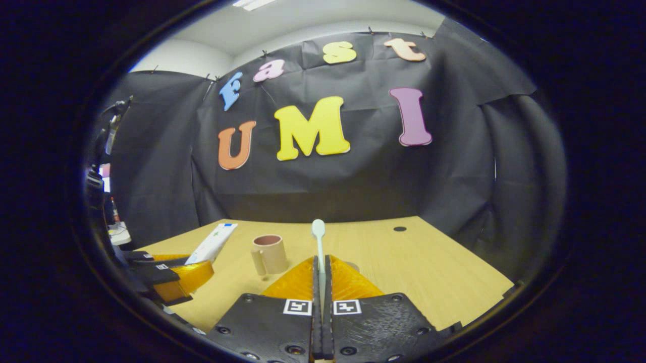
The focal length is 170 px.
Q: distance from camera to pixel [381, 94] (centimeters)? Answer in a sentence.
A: The camera is separated from pixel [381, 94] by 59.7 centimeters.
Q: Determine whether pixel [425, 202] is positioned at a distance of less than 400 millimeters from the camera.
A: nope
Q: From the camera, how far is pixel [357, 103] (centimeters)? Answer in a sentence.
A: Pixel [357, 103] is at a depth of 63.9 centimeters.
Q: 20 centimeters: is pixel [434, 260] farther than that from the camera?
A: yep
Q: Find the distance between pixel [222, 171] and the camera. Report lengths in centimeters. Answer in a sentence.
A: The estimated depth of pixel [222, 171] from the camera is 89.1 centimeters.
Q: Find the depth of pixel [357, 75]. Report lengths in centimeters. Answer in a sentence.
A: The z-distance from the camera to pixel [357, 75] is 63.5 centimeters.
